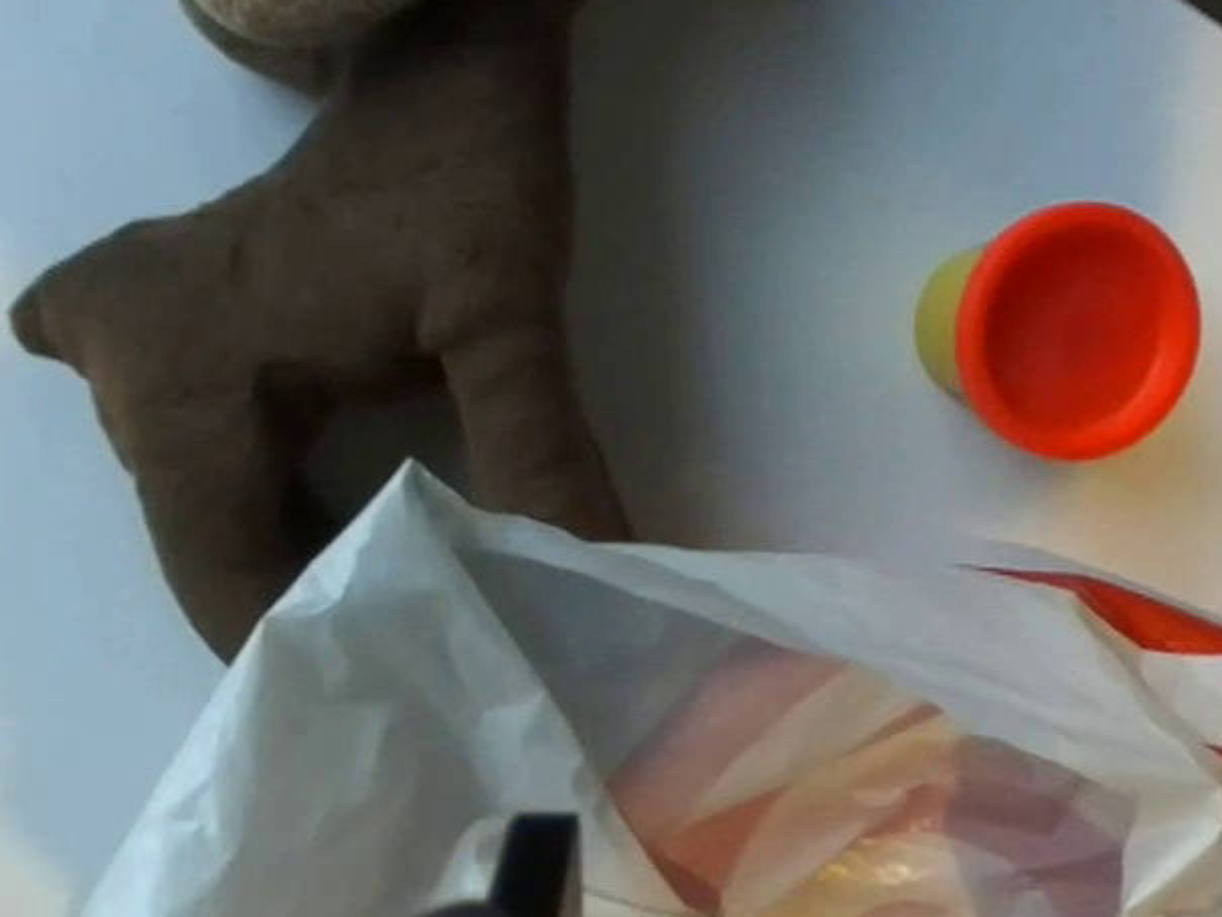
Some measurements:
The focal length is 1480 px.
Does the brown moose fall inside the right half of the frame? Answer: no
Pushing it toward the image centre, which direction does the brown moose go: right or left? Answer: right
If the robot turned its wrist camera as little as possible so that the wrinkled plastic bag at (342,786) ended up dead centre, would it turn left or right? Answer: left
